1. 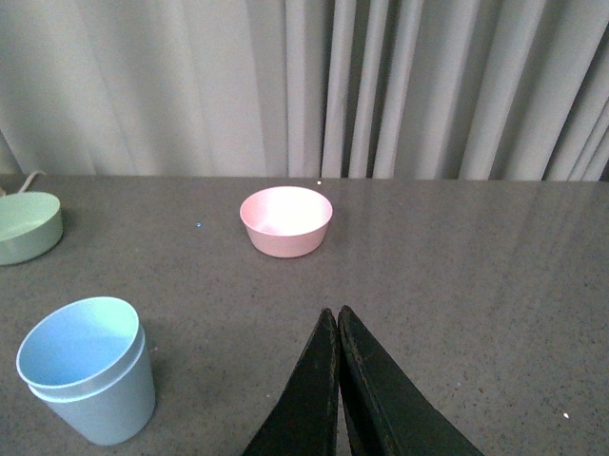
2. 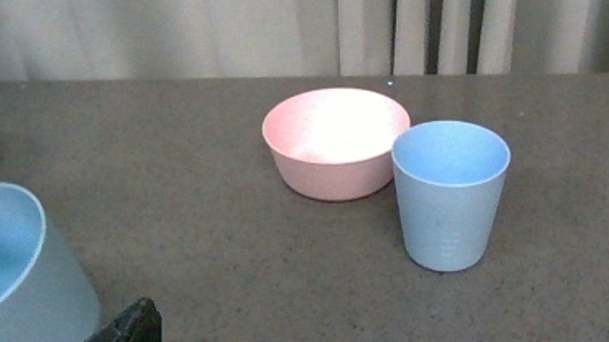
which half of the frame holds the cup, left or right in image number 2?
right
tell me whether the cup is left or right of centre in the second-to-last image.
left
